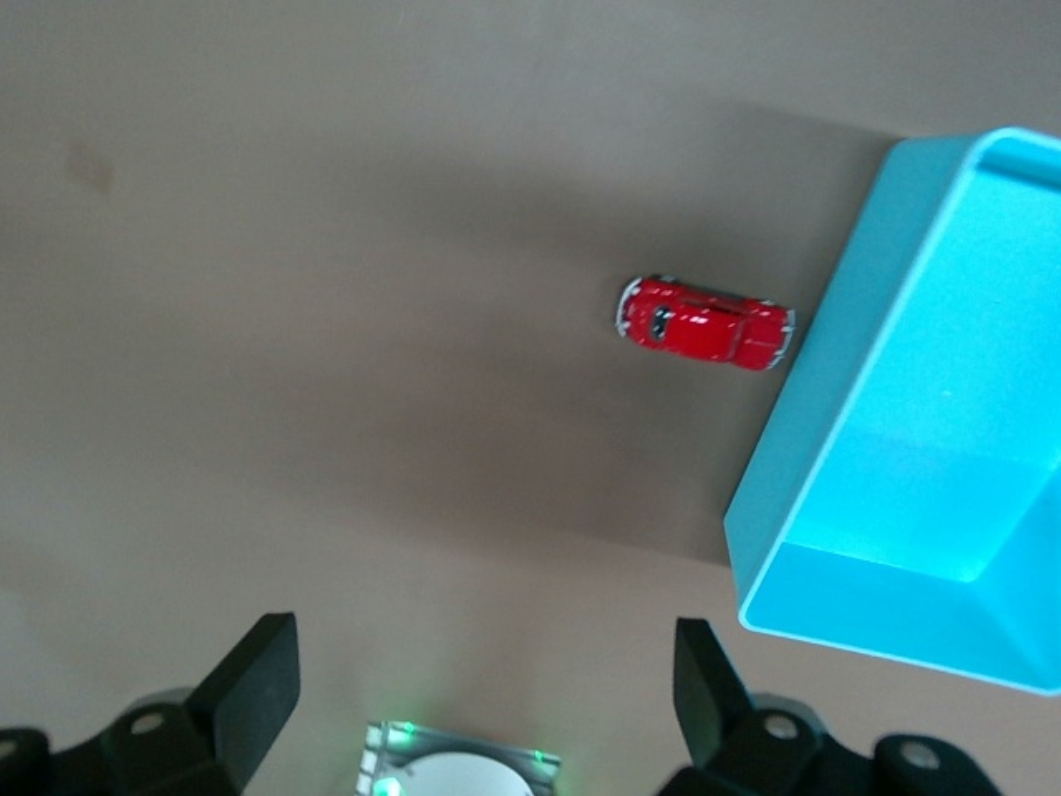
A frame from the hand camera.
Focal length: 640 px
how far is the toy from the camera along each axis (x forward, y right, z down)? give three numbers in mm. (407, 107, -49)
